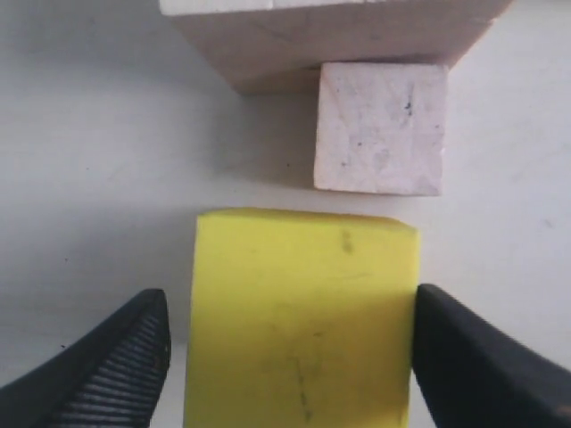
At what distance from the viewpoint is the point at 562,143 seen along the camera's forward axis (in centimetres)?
16.7

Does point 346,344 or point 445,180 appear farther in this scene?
point 445,180

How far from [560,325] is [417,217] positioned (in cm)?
6.6

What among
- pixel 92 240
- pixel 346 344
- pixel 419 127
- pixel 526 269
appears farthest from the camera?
pixel 92 240

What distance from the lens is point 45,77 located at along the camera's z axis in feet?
0.637

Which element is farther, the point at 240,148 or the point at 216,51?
the point at 240,148

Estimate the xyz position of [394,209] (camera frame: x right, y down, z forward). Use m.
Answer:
(0.044, 0.005, 0.175)

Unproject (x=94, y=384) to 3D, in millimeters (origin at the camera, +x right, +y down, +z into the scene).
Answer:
(-33, 33, 78)

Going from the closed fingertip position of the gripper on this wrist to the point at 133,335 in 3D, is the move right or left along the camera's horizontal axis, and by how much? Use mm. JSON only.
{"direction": "left", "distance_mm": 34}

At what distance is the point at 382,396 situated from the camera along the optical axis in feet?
0.360

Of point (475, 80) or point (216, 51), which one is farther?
point (475, 80)

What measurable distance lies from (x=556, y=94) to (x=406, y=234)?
0.104 metres

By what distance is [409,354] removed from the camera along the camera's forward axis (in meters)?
0.110

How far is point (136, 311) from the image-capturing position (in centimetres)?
10.1

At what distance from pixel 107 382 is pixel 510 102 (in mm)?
163

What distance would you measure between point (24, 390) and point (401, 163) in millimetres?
109

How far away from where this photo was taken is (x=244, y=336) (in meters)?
0.110

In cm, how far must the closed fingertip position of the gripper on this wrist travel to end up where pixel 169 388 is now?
9.6

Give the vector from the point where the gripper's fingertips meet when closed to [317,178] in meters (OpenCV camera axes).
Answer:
(0.009, -0.039, 0.018)

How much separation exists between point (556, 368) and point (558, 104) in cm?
12.4

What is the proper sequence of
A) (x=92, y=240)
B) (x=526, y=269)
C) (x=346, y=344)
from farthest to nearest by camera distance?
(x=92, y=240)
(x=526, y=269)
(x=346, y=344)

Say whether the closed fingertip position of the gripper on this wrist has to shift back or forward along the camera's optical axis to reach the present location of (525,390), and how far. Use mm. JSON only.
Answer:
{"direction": "back", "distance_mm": 50}

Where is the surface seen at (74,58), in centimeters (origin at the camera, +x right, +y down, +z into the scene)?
(-9.1, -6.0, 19.2)

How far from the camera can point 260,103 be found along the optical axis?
0.597 feet

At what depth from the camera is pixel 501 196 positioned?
0.557 ft

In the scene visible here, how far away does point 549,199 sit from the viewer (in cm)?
16.7
